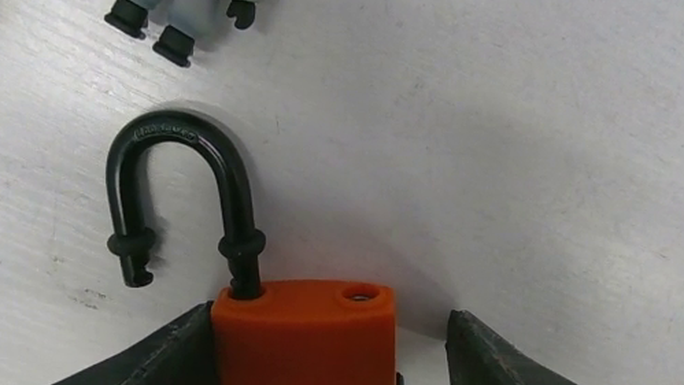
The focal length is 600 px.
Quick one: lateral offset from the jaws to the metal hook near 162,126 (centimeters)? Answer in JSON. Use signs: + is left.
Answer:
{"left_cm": 3.5}
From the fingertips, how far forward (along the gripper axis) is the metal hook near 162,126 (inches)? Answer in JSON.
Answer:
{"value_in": 0.7}
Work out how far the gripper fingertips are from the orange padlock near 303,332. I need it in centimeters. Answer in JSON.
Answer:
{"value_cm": 2.4}
